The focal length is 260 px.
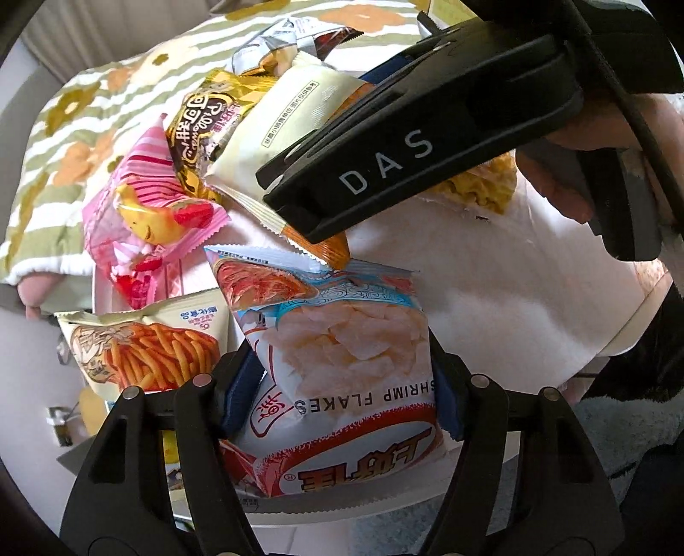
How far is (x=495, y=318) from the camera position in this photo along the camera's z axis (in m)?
0.156

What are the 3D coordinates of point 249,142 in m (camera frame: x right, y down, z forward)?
(-0.050, -0.066, 0.127)

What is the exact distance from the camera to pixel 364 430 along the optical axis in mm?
75

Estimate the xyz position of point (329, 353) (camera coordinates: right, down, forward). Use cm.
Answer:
(-0.4, 3.2, 8.8)

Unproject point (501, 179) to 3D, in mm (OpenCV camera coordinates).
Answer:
(116, -60, 158)

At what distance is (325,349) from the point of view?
88 mm

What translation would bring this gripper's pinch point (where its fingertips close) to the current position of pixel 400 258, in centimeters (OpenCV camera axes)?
(3.9, -3.7, 3.9)

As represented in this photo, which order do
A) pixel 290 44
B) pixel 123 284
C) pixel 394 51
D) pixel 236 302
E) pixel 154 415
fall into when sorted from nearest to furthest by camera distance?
pixel 154 415, pixel 236 302, pixel 123 284, pixel 290 44, pixel 394 51

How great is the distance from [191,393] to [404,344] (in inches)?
3.11

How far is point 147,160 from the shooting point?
0.428 feet

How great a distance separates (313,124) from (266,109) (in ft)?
0.105

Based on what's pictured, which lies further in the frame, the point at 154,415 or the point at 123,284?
the point at 123,284

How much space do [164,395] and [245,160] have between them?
12.2cm

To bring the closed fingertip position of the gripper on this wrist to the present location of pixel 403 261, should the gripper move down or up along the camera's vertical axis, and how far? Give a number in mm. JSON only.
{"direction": "up", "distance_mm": 35}

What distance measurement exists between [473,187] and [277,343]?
0.157 meters

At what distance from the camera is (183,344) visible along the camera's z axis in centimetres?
11.6

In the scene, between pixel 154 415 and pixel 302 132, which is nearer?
pixel 154 415

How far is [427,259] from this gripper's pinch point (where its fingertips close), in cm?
7.9

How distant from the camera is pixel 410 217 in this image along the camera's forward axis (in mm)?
178

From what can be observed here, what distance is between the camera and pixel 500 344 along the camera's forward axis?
0.151 m

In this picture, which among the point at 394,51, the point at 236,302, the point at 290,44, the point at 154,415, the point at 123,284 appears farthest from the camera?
the point at 394,51

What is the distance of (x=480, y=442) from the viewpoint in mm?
53

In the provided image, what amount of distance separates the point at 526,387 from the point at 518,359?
0.025m

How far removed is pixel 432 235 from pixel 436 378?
0.110 meters

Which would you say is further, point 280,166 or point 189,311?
point 189,311

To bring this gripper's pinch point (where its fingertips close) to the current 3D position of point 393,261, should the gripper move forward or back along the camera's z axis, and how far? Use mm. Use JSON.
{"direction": "forward", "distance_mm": 39}

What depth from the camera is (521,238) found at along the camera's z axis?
17.3 centimetres
